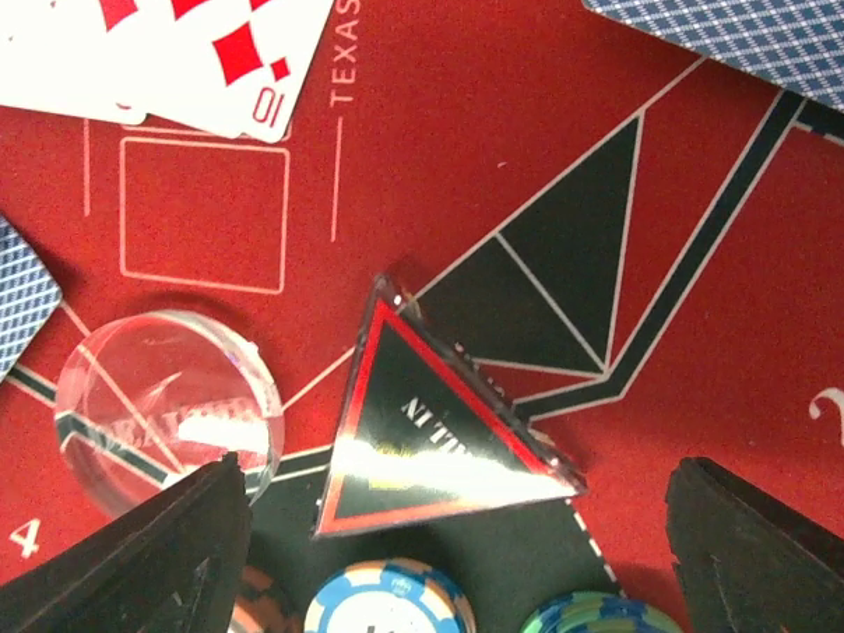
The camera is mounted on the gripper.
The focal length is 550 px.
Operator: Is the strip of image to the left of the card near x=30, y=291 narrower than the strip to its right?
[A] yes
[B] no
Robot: A
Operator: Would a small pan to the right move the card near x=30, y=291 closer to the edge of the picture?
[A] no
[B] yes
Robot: B
